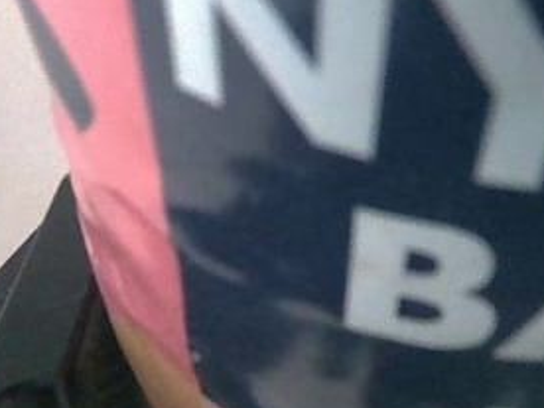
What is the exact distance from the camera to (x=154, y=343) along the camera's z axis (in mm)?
59

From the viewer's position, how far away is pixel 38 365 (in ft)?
0.201

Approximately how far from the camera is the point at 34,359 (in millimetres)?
62

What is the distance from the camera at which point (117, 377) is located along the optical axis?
6.7cm

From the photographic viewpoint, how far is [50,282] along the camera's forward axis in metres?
0.066

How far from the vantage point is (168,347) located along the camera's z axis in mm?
59
